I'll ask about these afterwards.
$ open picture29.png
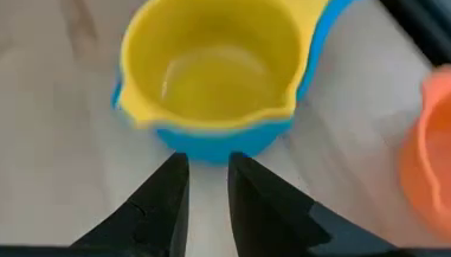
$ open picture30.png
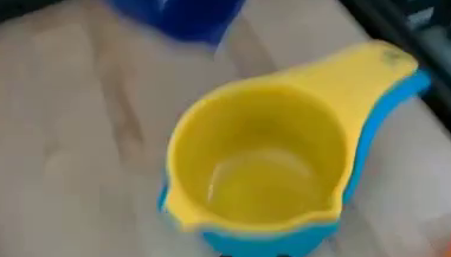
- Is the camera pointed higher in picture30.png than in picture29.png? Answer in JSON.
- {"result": "yes"}
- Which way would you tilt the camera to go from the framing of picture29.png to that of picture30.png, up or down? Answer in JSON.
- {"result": "up"}
